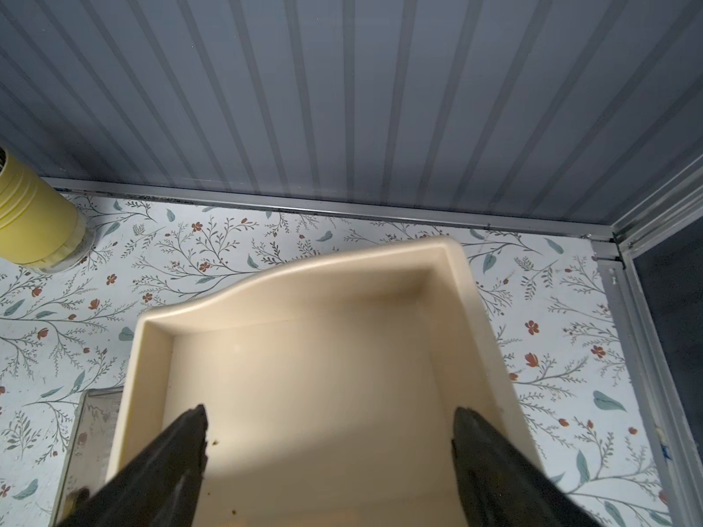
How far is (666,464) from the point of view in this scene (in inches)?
13.71

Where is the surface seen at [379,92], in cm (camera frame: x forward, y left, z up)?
(34.3, -3.1, 18.6)

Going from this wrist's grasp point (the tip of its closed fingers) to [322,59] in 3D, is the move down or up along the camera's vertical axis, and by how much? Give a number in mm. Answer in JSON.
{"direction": "up", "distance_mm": 257}

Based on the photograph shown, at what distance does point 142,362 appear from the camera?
143 millimetres

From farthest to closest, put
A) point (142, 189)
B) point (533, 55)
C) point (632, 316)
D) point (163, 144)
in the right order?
point (142, 189), point (163, 144), point (632, 316), point (533, 55)

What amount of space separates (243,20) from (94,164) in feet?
1.38

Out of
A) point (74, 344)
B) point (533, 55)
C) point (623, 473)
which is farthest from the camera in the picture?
point (74, 344)

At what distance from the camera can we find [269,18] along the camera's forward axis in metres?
0.29

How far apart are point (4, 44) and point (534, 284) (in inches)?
29.35

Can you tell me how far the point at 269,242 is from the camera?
0.46m

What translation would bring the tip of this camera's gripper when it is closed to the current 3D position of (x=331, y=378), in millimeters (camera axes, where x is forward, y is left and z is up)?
(54, 5, -5)

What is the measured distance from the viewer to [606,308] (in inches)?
16.13

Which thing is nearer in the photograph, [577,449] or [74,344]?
[577,449]

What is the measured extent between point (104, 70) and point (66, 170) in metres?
0.30

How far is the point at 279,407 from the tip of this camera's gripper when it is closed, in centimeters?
6.3

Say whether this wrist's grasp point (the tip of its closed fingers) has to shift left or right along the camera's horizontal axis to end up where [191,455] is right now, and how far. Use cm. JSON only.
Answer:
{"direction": "left", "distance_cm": 3.8}

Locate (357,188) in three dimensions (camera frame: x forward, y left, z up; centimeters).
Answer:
(48.3, -0.7, 11.5)

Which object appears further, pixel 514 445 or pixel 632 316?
pixel 632 316

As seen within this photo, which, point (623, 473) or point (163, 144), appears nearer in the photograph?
point (623, 473)

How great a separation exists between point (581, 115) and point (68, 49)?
60.9 cm

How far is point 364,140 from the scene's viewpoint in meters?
0.40

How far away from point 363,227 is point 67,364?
454 millimetres

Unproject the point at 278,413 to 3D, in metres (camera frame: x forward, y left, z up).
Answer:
(0.146, 0.037, -0.070)

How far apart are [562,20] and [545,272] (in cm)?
27.8

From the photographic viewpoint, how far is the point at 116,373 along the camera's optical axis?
0.37 metres

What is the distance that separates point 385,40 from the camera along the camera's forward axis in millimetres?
296

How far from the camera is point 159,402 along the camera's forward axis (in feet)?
0.49
